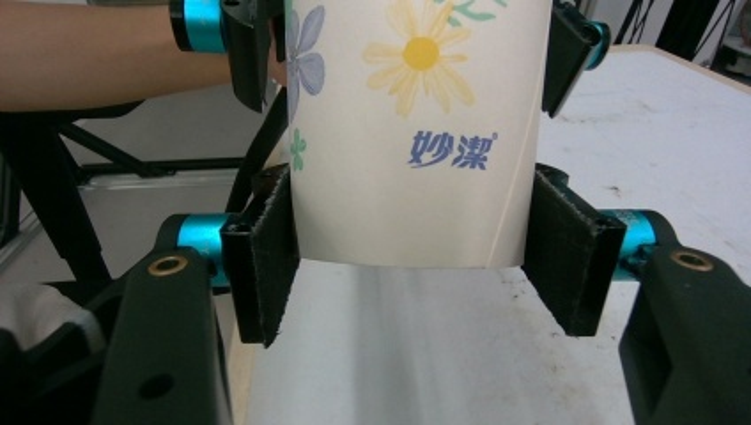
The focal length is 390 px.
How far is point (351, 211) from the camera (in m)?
0.077
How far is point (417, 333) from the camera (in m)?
0.200
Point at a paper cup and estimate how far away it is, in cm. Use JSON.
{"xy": [415, 85], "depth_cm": 6.9}
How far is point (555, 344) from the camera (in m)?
0.193
